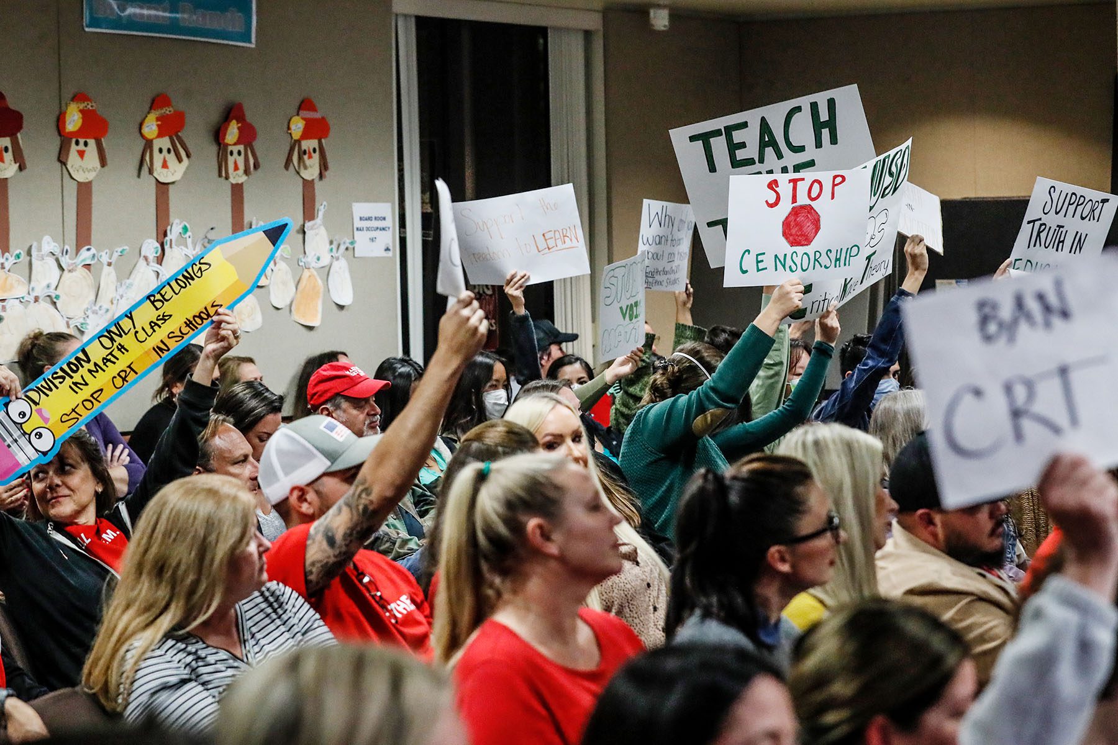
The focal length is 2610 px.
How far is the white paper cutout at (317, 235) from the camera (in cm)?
1547.7
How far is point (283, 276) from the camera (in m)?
15.125
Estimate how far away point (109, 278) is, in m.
13.648
